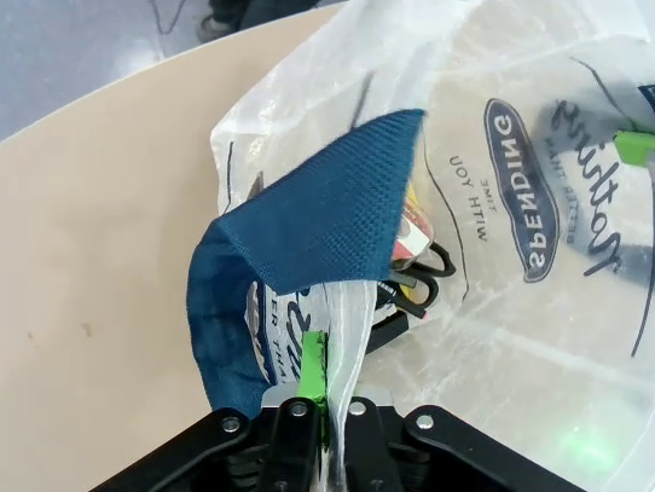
Input: closer to camera: the spot at pixel (x=15, y=53) or the spot at pixel (x=369, y=208)?
a) the spot at pixel (x=369, y=208) b) the spot at pixel (x=15, y=53)
Output: a
Input: Calculate the distance from the spot at pixel (x=208, y=198) to the spot at pixel (x=185, y=415).
a) 19.9 centimetres b) 28.4 centimetres
Output: a
Input: Am I right that the spot at pixel (x=208, y=198) is closer to the camera than the spot at pixel (x=0, y=45), or not?
a) Yes b) No
Output: a
Input: Range to the spot at pixel (x=110, y=443)?
a) 67.4 centimetres b) 17.3 centimetres c) 34.1 centimetres d) 133.1 centimetres
Output: c
